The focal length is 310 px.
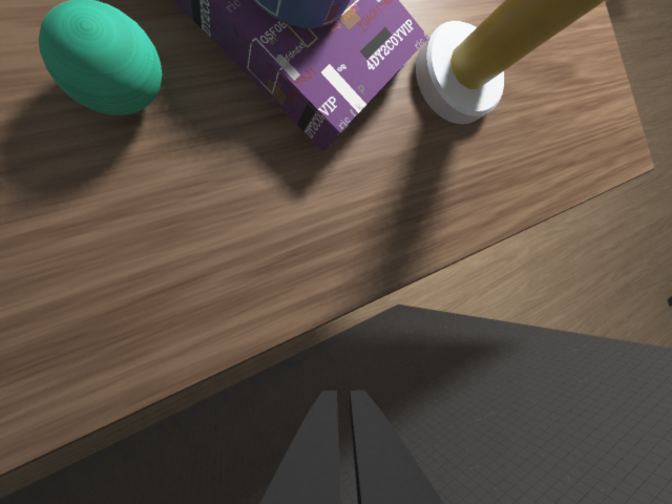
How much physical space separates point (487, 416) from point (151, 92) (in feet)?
1.844

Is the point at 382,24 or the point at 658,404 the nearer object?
the point at 382,24

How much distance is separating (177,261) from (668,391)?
1.956 feet

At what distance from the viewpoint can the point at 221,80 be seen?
23.2cm

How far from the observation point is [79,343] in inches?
7.56

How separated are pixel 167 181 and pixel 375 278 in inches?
6.74

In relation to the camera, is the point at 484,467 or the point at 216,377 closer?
the point at 484,467

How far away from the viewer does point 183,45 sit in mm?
225

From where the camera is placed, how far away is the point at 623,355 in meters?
0.501

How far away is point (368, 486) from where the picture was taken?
0.077 m

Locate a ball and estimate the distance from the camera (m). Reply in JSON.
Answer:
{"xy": [100, 57], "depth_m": 0.160}

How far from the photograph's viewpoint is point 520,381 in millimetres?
527

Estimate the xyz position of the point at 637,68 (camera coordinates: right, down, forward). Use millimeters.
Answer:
(1811, -1099, 1890)

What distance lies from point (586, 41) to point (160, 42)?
473 mm

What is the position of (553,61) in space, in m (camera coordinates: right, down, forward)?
(0.250, -0.219, 0.362)

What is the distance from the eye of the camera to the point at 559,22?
20.8 cm

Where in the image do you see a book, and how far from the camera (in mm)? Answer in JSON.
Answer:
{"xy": [314, 59], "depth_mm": 220}

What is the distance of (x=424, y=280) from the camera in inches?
49.78
